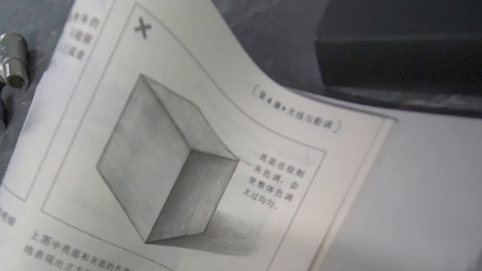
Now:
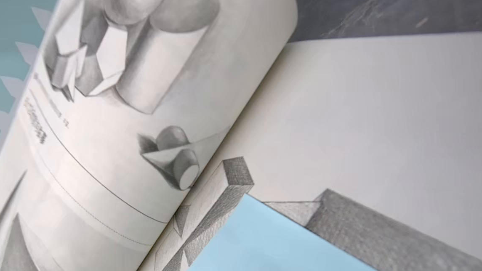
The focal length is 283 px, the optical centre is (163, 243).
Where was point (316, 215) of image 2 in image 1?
moved
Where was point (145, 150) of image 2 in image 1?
moved
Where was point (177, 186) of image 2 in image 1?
moved
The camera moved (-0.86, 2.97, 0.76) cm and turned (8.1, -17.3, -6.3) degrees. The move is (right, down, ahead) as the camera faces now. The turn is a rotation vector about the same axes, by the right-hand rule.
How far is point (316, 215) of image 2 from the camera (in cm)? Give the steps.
Match in image 1: it moved, so can't triangulate
Estimated depth ≈ 10.6 cm
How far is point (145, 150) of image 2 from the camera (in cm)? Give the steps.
Match in image 1: it moved, so can't triangulate
Estimated depth ≈ 13.8 cm
